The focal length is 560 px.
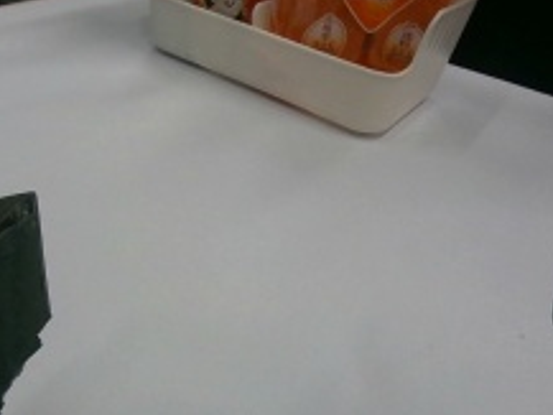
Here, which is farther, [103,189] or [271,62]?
[271,62]

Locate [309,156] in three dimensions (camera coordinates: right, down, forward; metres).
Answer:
(0.021, -0.033, 0.359)

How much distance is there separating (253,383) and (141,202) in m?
0.122

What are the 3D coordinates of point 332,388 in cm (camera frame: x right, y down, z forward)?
(2.1, 7.1, 21.8)

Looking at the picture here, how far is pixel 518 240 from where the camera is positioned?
32.5 cm

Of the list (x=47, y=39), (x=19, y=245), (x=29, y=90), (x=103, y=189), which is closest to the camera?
(x=19, y=245)

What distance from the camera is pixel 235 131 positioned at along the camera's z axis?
36.9 centimetres

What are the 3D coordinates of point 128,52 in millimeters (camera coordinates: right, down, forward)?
(-121, -127, 446)

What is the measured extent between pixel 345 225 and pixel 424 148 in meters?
0.122

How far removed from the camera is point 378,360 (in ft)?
0.767

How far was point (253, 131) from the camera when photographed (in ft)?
1.226

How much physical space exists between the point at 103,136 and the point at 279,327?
6.83 inches

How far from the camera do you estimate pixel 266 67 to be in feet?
1.308

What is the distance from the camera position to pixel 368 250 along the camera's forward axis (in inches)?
11.46

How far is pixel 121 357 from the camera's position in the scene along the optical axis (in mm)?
211

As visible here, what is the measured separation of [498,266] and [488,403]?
9.4cm

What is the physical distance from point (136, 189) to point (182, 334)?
103 millimetres

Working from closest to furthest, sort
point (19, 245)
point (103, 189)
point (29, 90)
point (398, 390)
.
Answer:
point (19, 245), point (398, 390), point (103, 189), point (29, 90)

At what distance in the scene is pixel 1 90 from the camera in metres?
0.359

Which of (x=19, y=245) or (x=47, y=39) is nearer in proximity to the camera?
(x=19, y=245)

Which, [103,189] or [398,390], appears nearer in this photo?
[398,390]

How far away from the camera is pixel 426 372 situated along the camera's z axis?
233 mm

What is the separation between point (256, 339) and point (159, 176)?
123 mm
